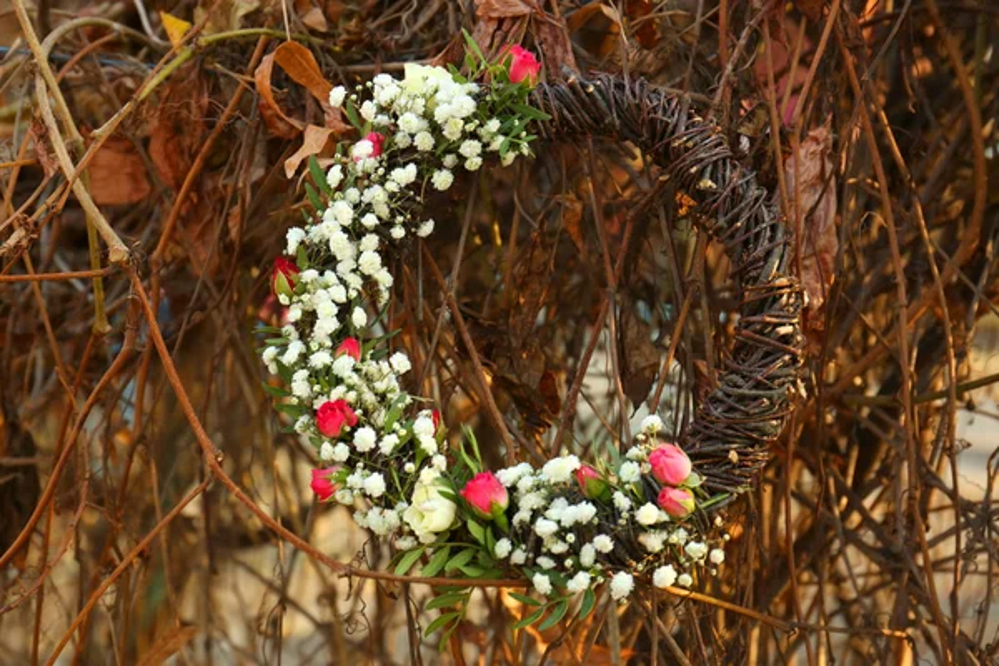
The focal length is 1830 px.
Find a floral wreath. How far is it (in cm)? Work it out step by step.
Location: (412, 445)
Endpoints: (377, 80), (656, 585)
Span in pixels = sqrt((656 - 377)^2 + (585 - 80)^2) = 577 px
Physical span ≈ 31.6 cm
Distance = focal length * physical span / span in pixels = 1830 * 31.6 / 577 = 100.2 cm
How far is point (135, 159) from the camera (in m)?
1.266
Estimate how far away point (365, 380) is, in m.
1.016
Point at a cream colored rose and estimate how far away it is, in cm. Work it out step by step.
Location: (430, 510)
Endpoints: (428, 541), (432, 478)
Span in pixels = sqrt((432 - 428)^2 + (541 - 478)^2) = 63 px
Physical span ≈ 3.4 cm
Distance = focal length * physical span / span in pixels = 1830 * 3.4 / 63 = 98.8 cm
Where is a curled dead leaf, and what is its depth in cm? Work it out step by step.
Location: (815, 217)
Endpoints: (811, 130), (818, 328)
Span in pixels = sqrt((818 - 811)^2 + (328 - 130)^2) = 198 px
Physical span ≈ 11.9 cm
Distance = focal length * physical span / span in pixels = 1830 * 11.9 / 198 = 110.0 cm
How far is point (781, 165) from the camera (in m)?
1.048
